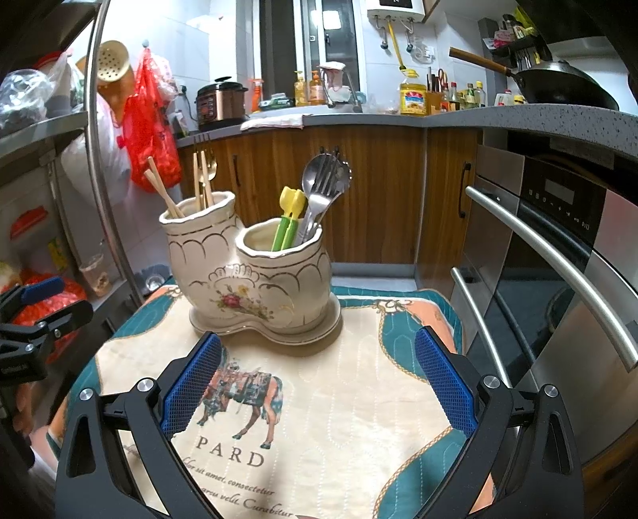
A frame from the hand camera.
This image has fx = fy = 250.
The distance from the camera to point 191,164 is 103.8 centimetres.
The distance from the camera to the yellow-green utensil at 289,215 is 24.8 centimetres.
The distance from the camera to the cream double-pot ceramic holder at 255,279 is 20.8 centimetres.
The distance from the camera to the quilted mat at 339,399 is 19.5 centimetres.
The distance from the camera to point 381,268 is 120.3 centimetres.
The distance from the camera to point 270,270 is 20.1 centimetres.
